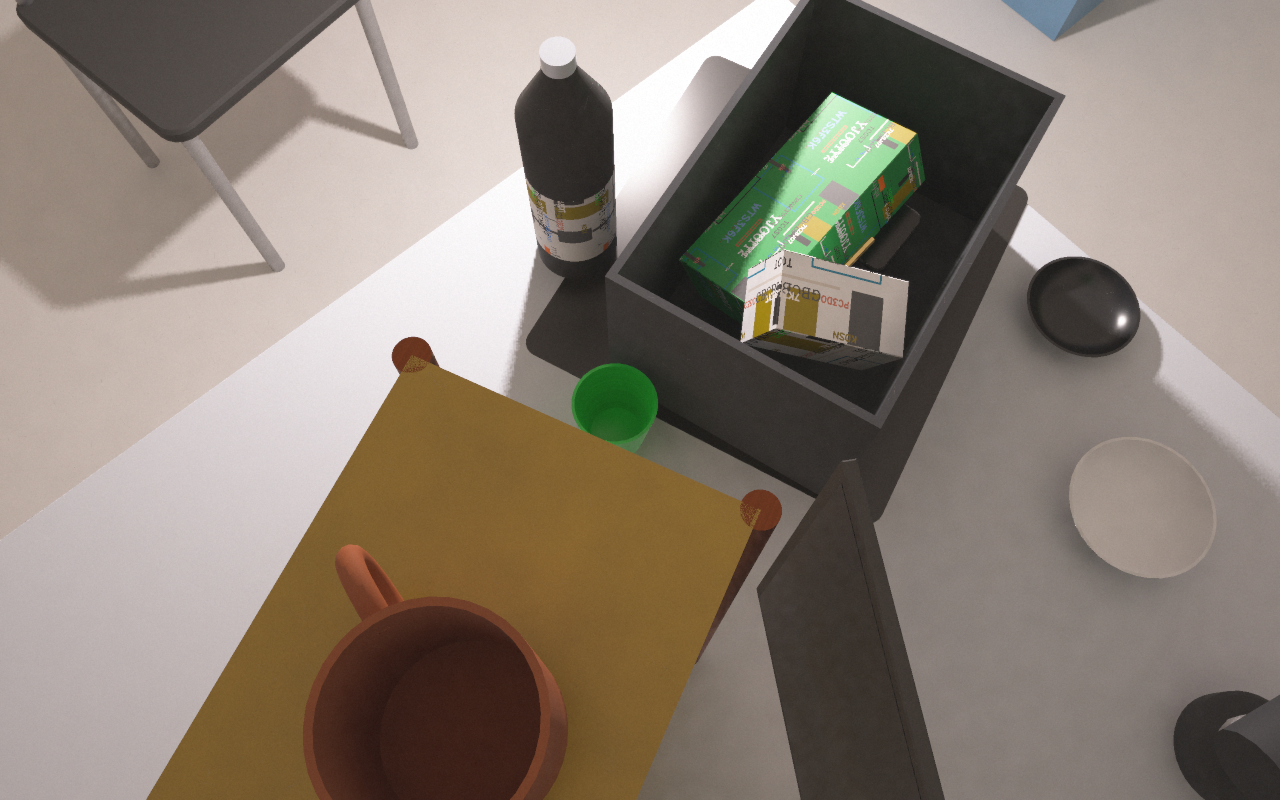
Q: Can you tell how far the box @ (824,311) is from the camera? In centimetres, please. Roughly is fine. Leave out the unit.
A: 82
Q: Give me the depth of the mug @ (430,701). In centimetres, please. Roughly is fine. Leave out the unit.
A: 39
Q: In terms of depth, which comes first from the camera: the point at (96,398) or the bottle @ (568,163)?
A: bottle @ (568,163)
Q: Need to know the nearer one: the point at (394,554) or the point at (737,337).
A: point at (394,554)
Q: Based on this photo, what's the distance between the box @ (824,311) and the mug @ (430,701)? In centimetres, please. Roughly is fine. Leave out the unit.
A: 53
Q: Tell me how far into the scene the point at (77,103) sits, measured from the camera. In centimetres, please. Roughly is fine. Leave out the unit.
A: 210
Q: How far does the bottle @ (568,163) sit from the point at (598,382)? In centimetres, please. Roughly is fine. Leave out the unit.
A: 22
